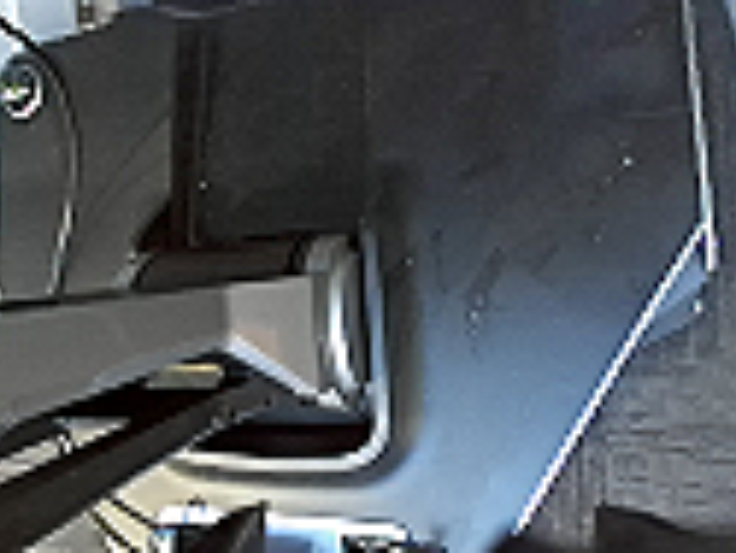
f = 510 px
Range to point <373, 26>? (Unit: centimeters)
It's about 43.6 cm away.
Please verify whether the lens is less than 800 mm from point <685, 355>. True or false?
True.
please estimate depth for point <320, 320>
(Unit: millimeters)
It's roughly 329 mm from the lens.
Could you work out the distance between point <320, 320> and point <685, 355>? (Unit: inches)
I get 20.0 in.
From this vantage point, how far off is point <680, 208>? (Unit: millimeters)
366 mm.
